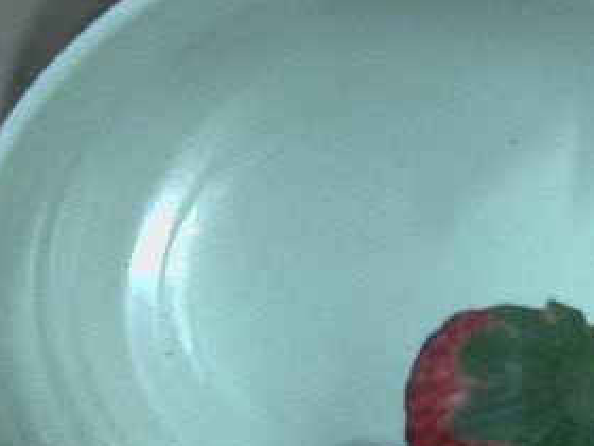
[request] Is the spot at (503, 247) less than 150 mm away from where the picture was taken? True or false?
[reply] False
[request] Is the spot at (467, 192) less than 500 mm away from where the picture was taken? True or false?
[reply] True
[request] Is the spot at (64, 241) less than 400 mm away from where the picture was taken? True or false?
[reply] True
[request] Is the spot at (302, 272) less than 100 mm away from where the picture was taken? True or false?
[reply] False
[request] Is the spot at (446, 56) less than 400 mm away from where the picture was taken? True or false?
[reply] True
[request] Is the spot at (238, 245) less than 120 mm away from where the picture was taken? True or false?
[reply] False
